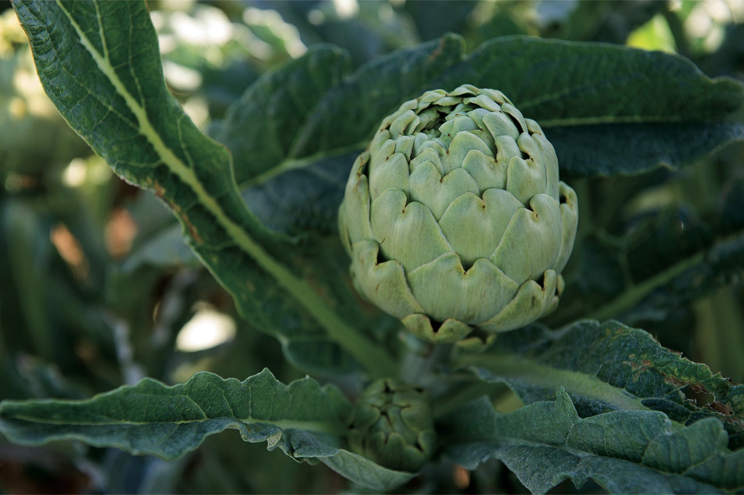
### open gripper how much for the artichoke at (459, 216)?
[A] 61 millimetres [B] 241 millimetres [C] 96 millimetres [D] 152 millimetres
C

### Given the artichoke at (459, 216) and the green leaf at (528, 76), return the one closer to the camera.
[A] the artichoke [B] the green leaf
A

